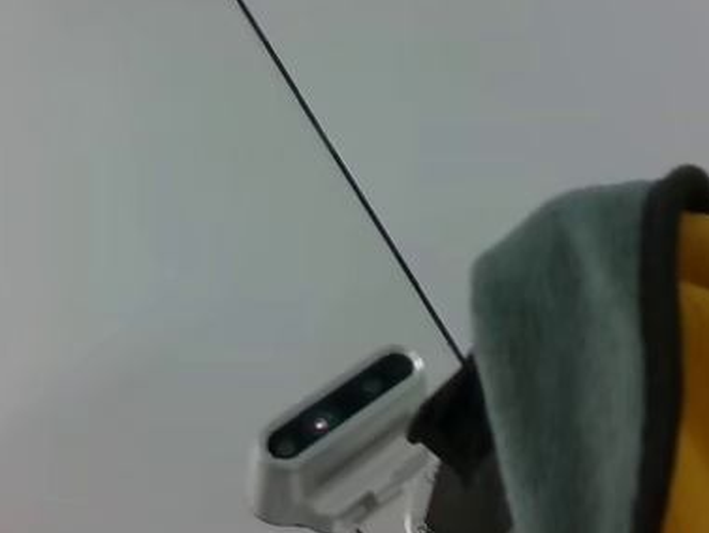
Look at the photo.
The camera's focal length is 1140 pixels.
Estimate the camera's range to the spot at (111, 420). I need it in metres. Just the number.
0.822

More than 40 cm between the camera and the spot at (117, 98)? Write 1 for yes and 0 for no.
1

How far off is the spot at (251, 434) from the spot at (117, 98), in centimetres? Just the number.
27.9

